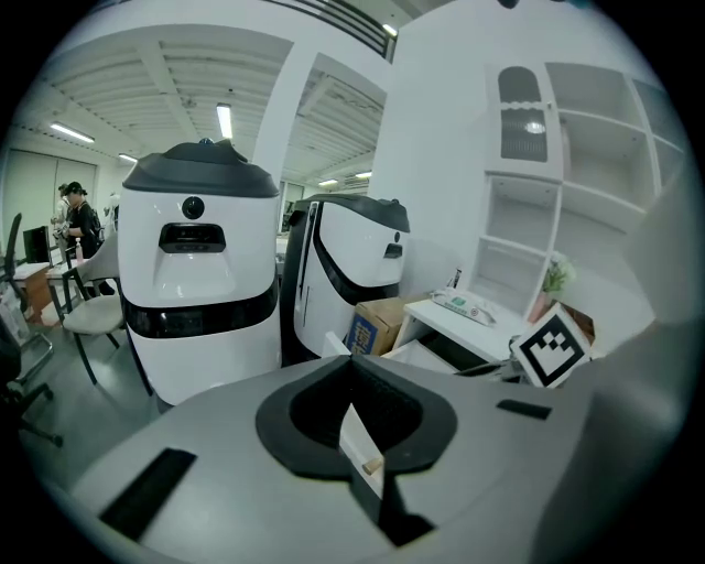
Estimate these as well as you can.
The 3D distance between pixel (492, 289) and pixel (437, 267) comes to thirty-three centimetres.
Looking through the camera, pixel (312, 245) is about seventy-eight centimetres away.
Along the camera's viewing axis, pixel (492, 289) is sixty-five centimetres out.
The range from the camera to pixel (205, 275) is thirty-five centimetres.
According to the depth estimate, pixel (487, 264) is sixty-seven centimetres from the camera.
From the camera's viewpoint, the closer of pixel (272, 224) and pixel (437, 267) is pixel (272, 224).
